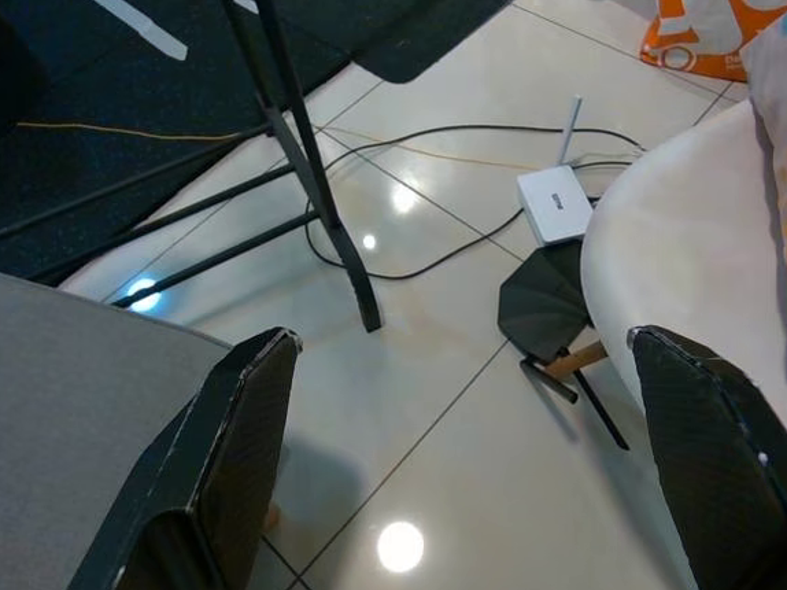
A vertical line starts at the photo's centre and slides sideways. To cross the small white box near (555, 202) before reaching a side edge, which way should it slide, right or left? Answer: right
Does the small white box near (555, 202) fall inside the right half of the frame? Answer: yes
